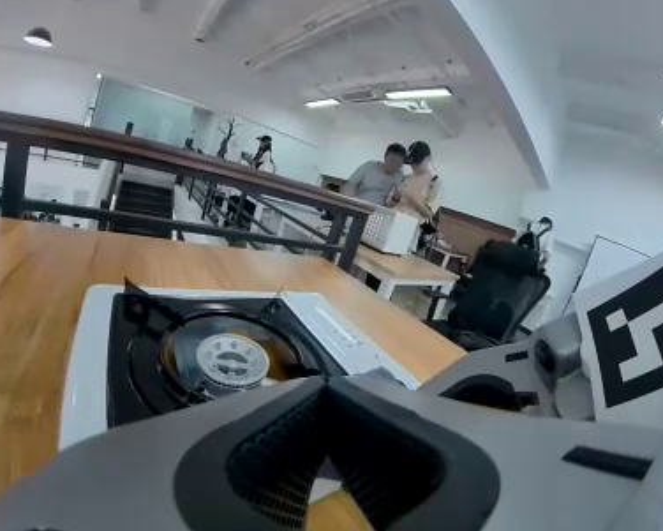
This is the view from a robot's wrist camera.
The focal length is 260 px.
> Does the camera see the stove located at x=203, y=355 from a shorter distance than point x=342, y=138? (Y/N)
Y
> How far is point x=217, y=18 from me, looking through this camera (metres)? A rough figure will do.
About 3.41 metres.
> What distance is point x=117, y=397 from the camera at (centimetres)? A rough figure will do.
I'd say 14 centimetres.
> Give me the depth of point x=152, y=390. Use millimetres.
Its depth is about 161 millimetres.
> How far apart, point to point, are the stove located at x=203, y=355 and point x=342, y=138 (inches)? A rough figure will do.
They're about 250 inches apart.
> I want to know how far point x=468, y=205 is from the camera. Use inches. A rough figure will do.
Approximately 166 inches.
